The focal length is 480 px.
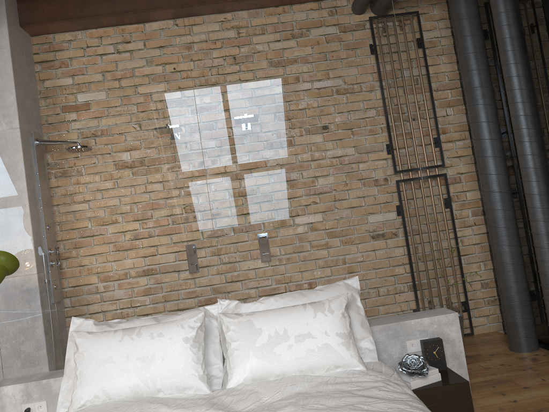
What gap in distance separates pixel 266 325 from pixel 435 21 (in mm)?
3314

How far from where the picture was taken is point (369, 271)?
10.2 ft

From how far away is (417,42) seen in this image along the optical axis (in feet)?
13.8

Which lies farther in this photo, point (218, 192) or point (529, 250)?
point (529, 250)

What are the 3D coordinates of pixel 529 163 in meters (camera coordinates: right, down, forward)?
(1.65, -0.27, 3.08)

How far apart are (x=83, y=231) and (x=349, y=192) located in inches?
67.9

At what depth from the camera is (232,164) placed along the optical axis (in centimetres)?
310

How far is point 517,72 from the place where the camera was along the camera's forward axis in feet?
10.2

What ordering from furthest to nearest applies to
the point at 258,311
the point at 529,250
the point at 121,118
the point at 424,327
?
the point at 529,250
the point at 121,118
the point at 424,327
the point at 258,311

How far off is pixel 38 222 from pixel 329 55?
2.18 metres

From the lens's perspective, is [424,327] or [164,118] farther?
[164,118]

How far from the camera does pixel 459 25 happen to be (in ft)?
12.0

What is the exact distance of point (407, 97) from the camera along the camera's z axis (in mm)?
3182

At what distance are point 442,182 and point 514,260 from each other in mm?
936

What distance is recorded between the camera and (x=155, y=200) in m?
3.06

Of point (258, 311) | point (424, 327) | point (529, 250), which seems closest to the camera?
point (258, 311)

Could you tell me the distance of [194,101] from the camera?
3.11m

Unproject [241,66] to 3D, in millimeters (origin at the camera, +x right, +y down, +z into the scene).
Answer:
(-218, -919, 3142)

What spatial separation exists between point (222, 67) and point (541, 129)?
7.25 ft

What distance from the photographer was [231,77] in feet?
10.3

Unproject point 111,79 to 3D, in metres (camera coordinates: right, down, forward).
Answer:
(-1.06, -0.82, 3.10)

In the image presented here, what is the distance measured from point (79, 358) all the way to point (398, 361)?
180cm

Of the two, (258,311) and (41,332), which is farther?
(41,332)
